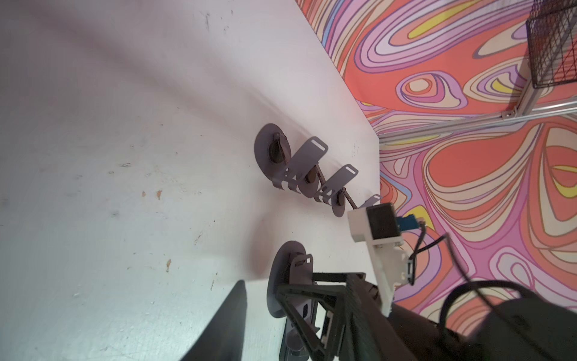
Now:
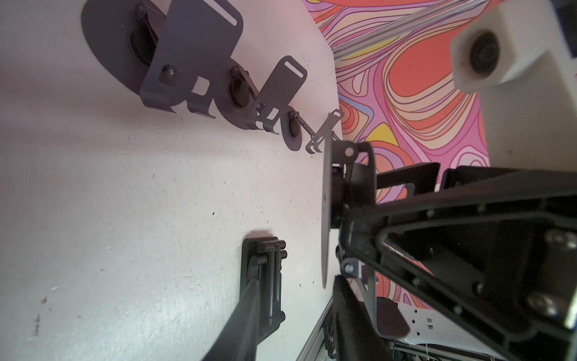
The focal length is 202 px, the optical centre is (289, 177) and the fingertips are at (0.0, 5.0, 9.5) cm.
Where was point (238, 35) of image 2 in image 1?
[324, 153]
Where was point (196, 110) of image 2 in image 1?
[292, 188]
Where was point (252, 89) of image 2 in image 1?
[321, 176]
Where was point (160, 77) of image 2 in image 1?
[283, 172]
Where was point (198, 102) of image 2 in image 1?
[293, 183]
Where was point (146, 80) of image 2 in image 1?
[277, 174]
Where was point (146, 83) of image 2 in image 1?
[276, 175]
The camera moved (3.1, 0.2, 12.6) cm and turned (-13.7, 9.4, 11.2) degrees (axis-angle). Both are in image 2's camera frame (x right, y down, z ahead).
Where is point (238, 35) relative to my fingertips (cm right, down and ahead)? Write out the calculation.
Match in image 1: (324, 153)
Lens distortion: small
With the camera's turn undone = (324, 153) rotated by (13.7, -9.4, -11.2) degrees = (281, 99)
Shift in y = 99 - 35 = 64 px
Pixels from centre = 99 - 177 = -78 px
Depth = (focal length * move down - pixels from centre * move ahead) / shift = (202 * 0.2 - (-78) * 12.6) / 64 = (40.4 - (-982.8)) / 64 = 1023.2 / 64 = 16.0 cm
Right of the camera ≈ -4.0 cm
Down from the camera ≈ -10.6 cm
From the fingertips = (right, down, depth) - fingertips = (-4.0, -10.6, 16.0) - (0.0, 5.0, 9.5) = (-4.0, -15.6, 6.5) cm
Between the fingers? no
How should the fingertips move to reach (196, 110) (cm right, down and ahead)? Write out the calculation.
Match in image 1: (292, 188)
Lens distortion: small
With the camera's turn undone = (292, 188) rotated by (13.7, -9.4, -11.2) degrees = (256, 142)
Shift in x = 256 - 196 = 60 px
Pixels from centre = 256 - 289 = -33 px
Depth = (focal length * move right - pixels from centre * move ahead) / shift = (202 * 3.1 - (-33) * 12.6) / 60 = (626.2 - (-415.8)) / 60 = 1042 / 60 = 17.4 cm
Right of the camera ≈ -8.0 cm
Down from the camera ≈ -5.3 cm
From the fingertips = (right, down, depth) - fingertips = (-8.0, -5.3, 17.4) - (0.0, 5.0, 9.5) = (-8.0, -10.3, 7.9) cm
Between the fingers? no
